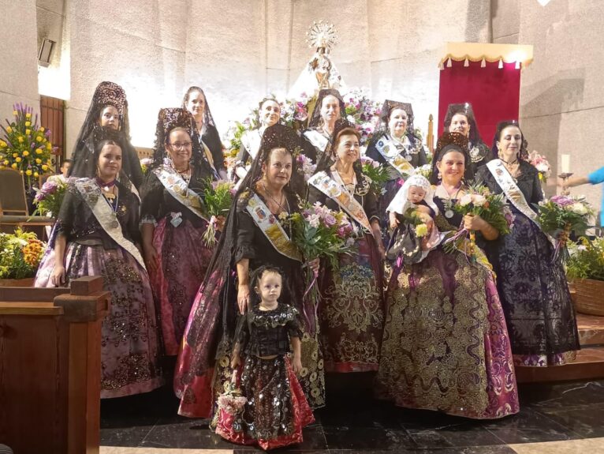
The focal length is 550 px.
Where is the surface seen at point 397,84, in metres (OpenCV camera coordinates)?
(1.70, -2.52, 9.74)

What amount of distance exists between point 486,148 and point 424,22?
6.02 m

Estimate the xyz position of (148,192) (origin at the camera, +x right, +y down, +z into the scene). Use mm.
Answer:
(-1052, -238, 3762)

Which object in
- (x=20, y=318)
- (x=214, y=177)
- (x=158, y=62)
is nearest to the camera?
(x=20, y=318)

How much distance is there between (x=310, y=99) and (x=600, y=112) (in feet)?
13.6

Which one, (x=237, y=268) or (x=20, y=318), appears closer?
(x=20, y=318)

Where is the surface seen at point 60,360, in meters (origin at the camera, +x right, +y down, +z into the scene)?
(-0.89, 0.49, 2.02)

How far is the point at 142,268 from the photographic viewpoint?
3.55 m

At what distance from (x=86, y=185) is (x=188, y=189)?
67cm

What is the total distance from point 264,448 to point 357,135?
202 cm

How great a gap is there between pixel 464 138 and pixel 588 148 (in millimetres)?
4600

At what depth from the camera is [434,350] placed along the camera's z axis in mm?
3383

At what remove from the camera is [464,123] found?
4.29 m

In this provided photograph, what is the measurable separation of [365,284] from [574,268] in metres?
3.02

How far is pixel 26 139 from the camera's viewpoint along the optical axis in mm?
5781

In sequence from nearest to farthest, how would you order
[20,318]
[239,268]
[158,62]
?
[20,318] → [239,268] → [158,62]

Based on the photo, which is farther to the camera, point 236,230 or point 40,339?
point 236,230

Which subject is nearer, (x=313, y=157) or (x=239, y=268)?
(x=239, y=268)

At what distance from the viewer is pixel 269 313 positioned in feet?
9.68

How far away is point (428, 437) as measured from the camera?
315cm

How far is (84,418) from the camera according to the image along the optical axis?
1.96 m

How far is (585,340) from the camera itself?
4.68 metres

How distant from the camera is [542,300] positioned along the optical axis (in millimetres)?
3826
